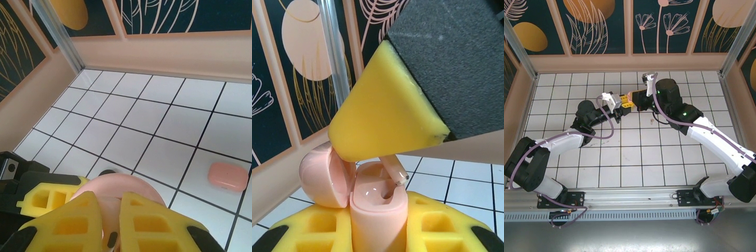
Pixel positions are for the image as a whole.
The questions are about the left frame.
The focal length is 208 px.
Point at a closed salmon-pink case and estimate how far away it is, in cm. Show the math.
Location: (227, 176)
Edge pixels: (224, 188), (231, 164)
Size in pixels = √((231 − 224)² + (188 − 164)²) = 25 px
True size ≈ 4.5 cm
Depth = focal length × true size / size in pixels = 208 × 4.5 / 25 = 37.4 cm
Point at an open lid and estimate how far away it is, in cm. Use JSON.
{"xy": [122, 184], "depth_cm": 9.7}
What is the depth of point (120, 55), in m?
0.686
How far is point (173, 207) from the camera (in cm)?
37.5
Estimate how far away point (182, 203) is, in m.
0.374
